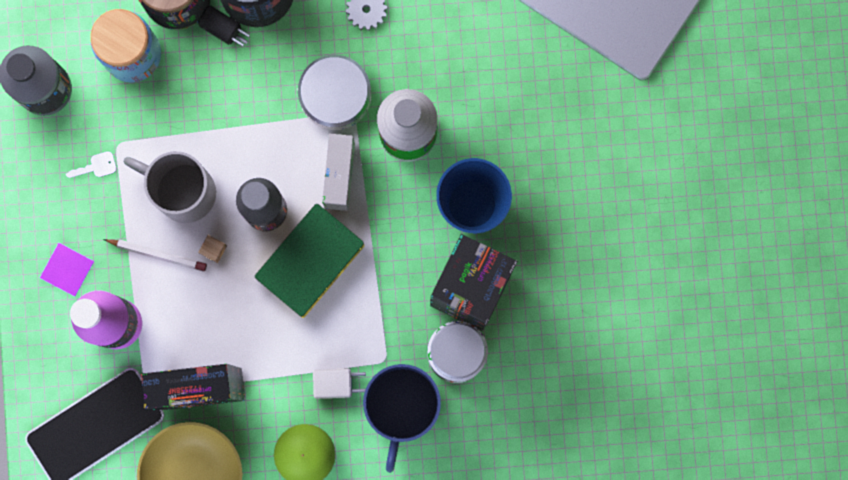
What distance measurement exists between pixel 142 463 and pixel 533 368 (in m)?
0.46

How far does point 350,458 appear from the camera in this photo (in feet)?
7.87

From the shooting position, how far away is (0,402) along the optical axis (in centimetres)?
311.6

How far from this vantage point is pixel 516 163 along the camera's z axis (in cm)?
243.0

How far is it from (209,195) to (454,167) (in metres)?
0.28

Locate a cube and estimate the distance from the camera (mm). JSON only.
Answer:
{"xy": [212, 248], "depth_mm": 2394}

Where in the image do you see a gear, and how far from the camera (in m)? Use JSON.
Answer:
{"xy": [366, 17], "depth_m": 2.432}

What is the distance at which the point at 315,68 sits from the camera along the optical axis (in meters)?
2.40

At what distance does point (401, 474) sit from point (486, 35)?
524 mm

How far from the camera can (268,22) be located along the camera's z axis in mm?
2421

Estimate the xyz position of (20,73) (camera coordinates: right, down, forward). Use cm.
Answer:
(-44.5, -18.4, 228.6)

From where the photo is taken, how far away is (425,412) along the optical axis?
2.40m

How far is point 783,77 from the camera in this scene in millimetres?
2439

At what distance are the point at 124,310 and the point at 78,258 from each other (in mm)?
170

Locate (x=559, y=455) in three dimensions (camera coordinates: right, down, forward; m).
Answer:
(0.157, 0.250, 2.400)

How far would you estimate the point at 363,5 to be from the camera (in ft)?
7.98
